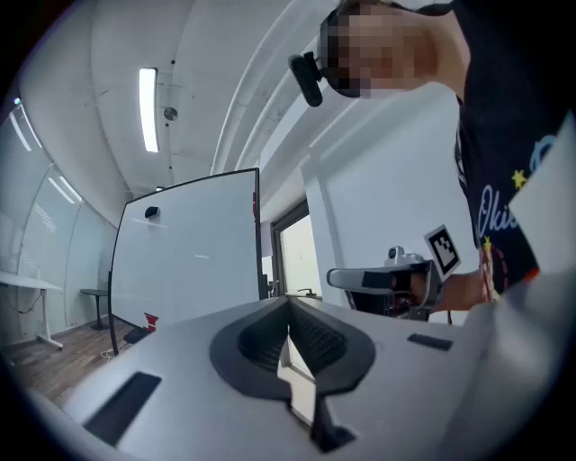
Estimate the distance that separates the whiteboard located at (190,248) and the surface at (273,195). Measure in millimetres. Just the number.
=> 747
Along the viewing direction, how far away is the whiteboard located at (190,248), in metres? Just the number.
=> 0.590
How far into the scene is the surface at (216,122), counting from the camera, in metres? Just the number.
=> 1.545
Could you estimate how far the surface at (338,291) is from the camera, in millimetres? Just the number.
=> 531
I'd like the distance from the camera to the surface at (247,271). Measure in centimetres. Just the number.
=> 55.1
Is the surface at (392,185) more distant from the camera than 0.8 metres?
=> No.
